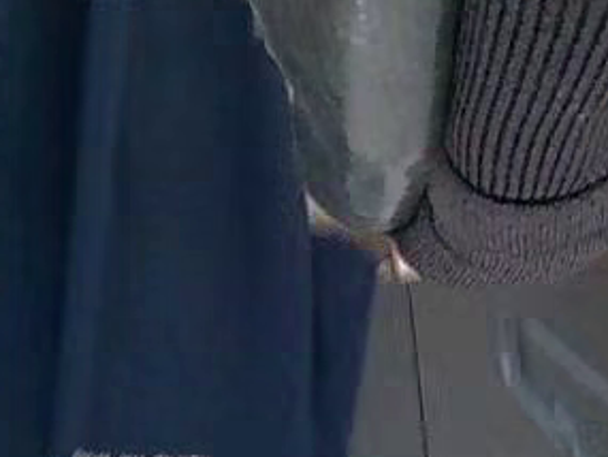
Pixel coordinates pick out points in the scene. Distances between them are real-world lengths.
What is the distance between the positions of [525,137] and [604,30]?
0.012 metres

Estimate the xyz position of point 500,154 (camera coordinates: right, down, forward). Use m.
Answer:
(0.017, -0.007, 0.075)

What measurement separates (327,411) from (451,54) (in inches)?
23.36

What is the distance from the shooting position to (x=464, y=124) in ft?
0.246

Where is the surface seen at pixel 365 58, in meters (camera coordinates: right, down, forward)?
(0.006, -0.016, 0.080)

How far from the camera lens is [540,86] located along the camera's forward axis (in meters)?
0.074

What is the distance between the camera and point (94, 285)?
0.524 m

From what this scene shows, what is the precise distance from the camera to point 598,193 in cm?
7.7

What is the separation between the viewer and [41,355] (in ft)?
1.617

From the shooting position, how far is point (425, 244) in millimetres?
98

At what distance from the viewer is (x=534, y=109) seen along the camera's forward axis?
2.89 inches

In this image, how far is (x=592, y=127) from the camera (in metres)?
0.072

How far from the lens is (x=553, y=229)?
3.23 inches

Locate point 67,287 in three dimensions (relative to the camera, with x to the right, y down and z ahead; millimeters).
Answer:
(-135, 35, 518)
